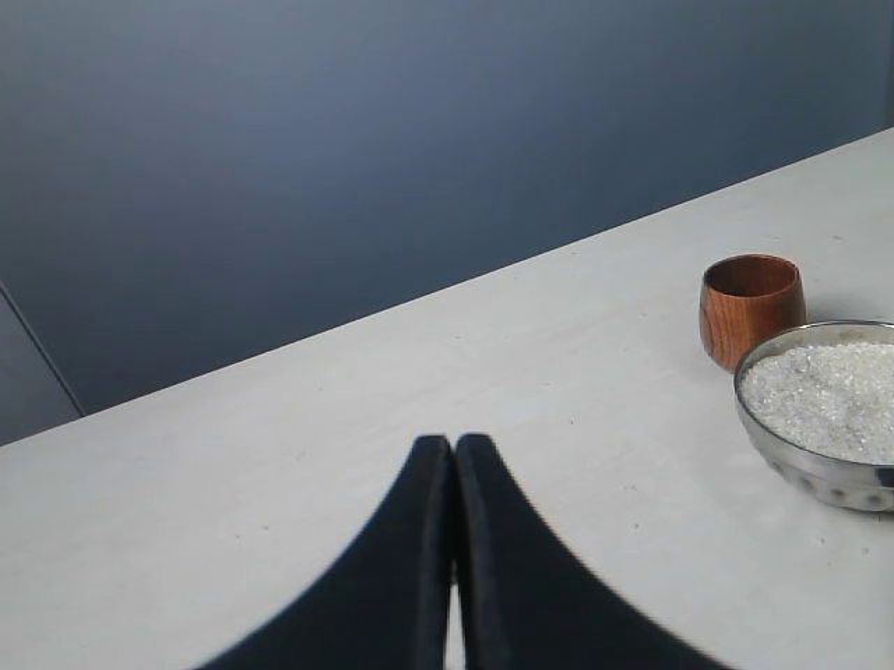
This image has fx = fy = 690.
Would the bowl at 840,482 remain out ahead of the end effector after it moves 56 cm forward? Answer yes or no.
No.
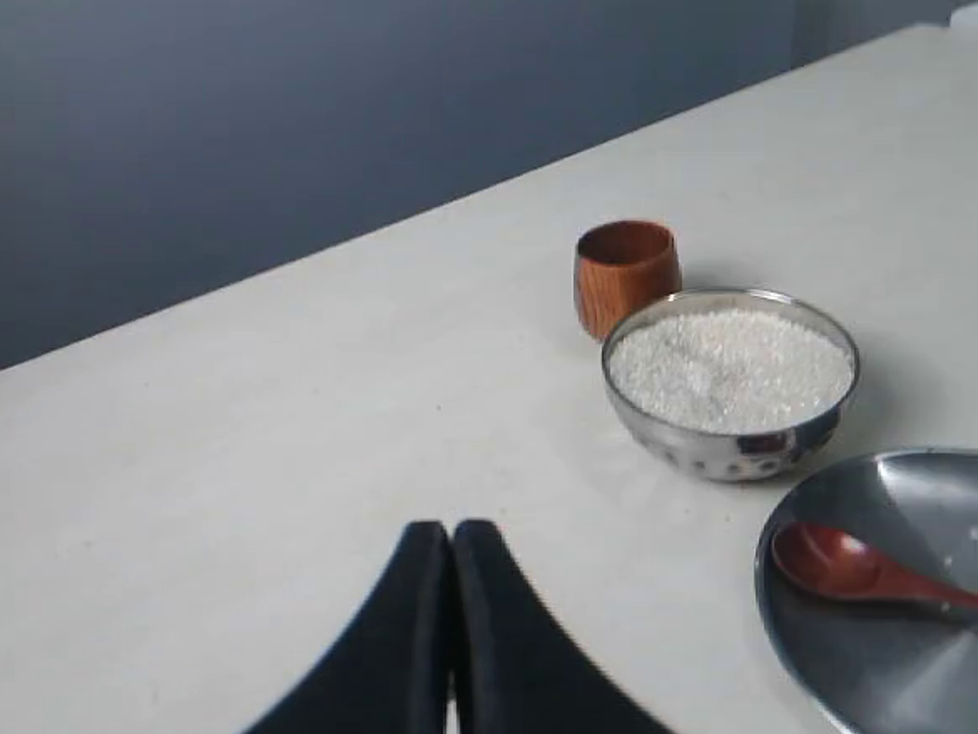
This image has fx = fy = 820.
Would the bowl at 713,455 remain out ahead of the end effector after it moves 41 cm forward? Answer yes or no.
No.
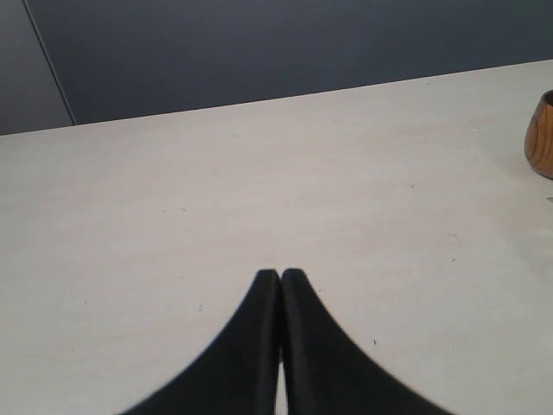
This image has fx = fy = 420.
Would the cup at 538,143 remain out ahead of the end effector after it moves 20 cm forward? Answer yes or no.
Yes.
